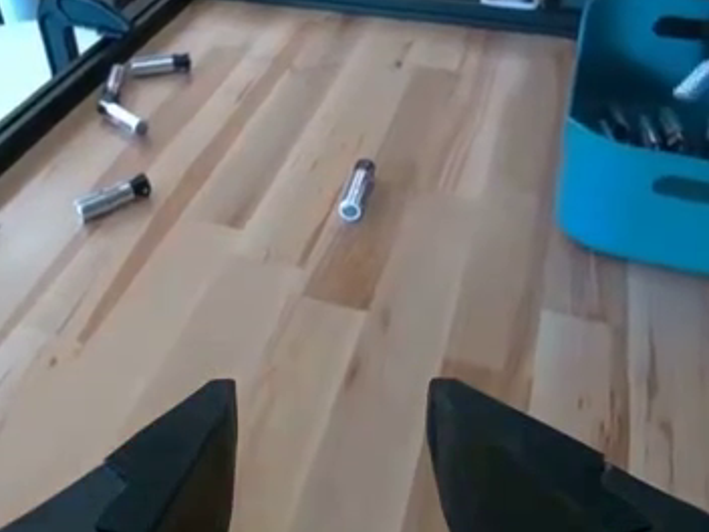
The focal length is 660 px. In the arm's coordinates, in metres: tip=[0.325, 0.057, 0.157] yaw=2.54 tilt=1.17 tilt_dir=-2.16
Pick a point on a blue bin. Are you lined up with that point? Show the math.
Blue bin: at (695, 214)
Spot straight below the gripper: below the picture
Gap right in the picture ≈ 0.197 m
Gap up in the picture ≈ 0.202 m
Picture right, in the arm's axes = (cos(yaw), sin(yaw)) = (cos(2.54), sin(2.54)) = (-0.824, 0.566)
Picture up, in the arm's axes = (-sin(yaw), cos(yaw)) = (-0.566, -0.824)
Move = gap right × picture right + gap up × picture up = 0.197 × (-0.824, 0.566) + 0.202 × (-0.566, -0.824) = (-0.277, -0.055) m
New position = tip + move = (0.325, 0.057) + (-0.277, -0.055) = (0.048, 0.002) m
Distance to move = √((-0.277)² + (-0.055)²) = 0.282 m
Lined up (within 0.02 m)? 0.282 ≥ 0.02, so no
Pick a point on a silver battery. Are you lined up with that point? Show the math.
Silver battery: at (361, 184)
Spot straight below the gripper: below the picture
Gap right in the picture ≈ 0.035 m
Gap up in the picture ≈ 0.287 m
Picture right, in the arm's axes = (cos(yaw), sin(yaw)) = (cos(2.54), sin(2.54)) = (-0.824, 0.566)
Picture up, in the arm's axes = (-sin(yaw), cos(yaw)) = (-0.566, -0.824)
Move = gap right × picture right + gap up × picture up = 0.035 × (-0.824, 0.566) + 0.287 × (-0.566, -0.824) = (-0.191, -0.217) m
New position = tip + move = (0.325, 0.057) + (-0.191, -0.217) = (0.134, -0.160) m
Distance to move = √((-0.191)² + (-0.217)²) = 0.289 m
Lined up (within 0.02 m)? 0.289 ≥ 0.02, so no
